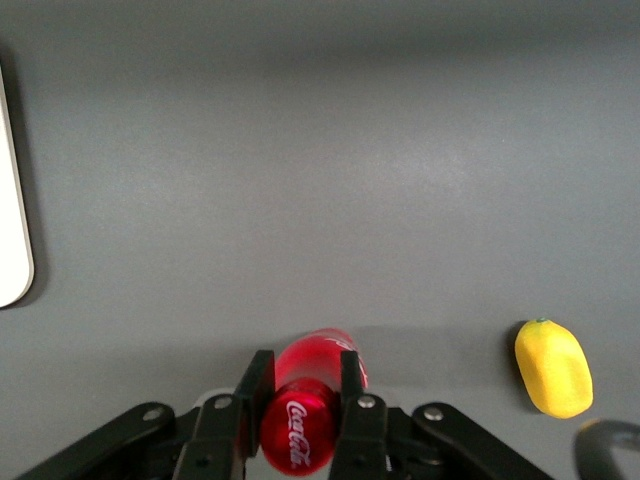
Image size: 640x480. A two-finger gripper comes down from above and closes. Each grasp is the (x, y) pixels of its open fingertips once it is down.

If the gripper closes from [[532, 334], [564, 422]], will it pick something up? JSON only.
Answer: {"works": false, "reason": "finger_hits_object"}

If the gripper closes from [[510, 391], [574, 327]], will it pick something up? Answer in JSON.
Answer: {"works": true}

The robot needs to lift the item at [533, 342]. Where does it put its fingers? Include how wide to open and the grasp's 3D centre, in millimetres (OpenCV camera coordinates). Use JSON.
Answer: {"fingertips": [[499, 381], [588, 347]], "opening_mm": 81, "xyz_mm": [188, 107, 328]}

